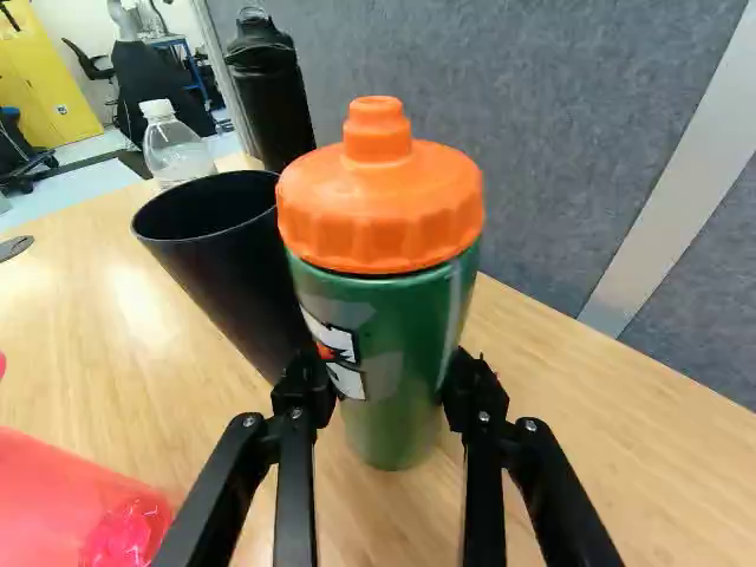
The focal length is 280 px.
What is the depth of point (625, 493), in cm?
19.4
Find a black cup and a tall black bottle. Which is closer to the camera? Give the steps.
Black cup: at (240, 260), depth ≈ 15.5 cm
Tall black bottle: at (261, 58), depth ≈ 28.0 cm
Compare the depths: 15.5 < 28.0
Closer to the camera: black cup
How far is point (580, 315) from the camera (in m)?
0.33
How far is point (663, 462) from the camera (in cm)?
20.5
